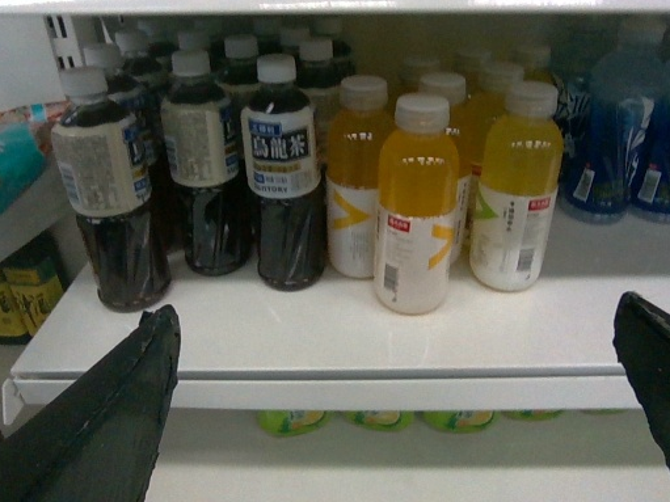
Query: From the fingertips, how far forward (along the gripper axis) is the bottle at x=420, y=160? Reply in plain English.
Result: In the gripper's forward direction, the gap from the tips to the bottle at x=420, y=160 measures 28.0 centimetres.
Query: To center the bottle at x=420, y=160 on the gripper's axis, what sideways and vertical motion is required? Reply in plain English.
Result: The in-plane displacement from the gripper axis to the bottle at x=420, y=160 amounts to 4.4 centimetres to the right and 10.2 centimetres down.
